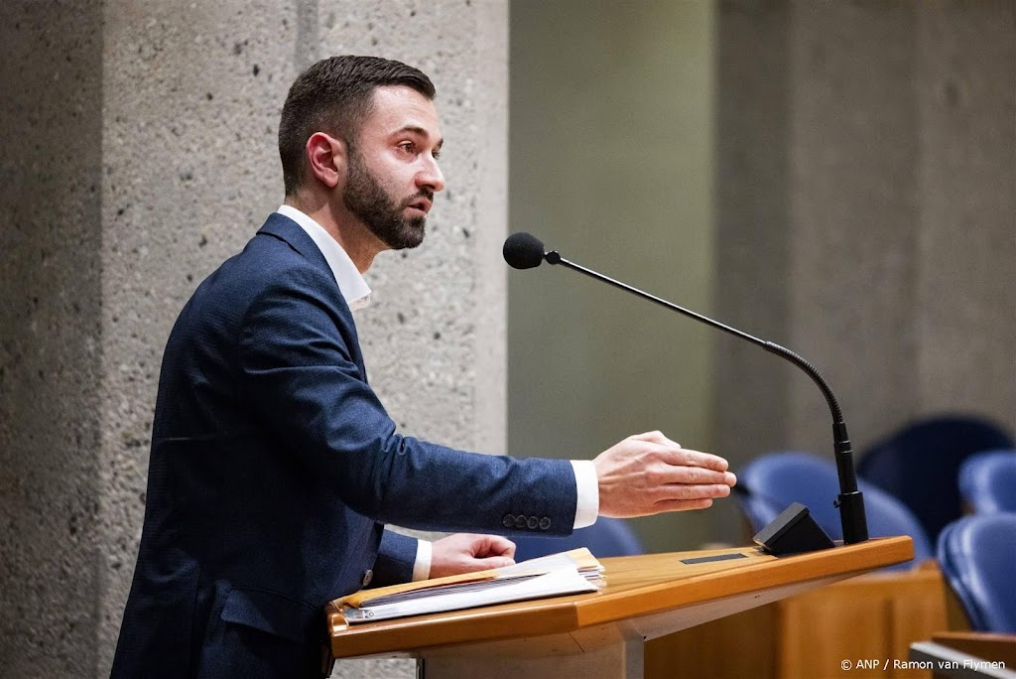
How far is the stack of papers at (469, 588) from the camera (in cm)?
434.7
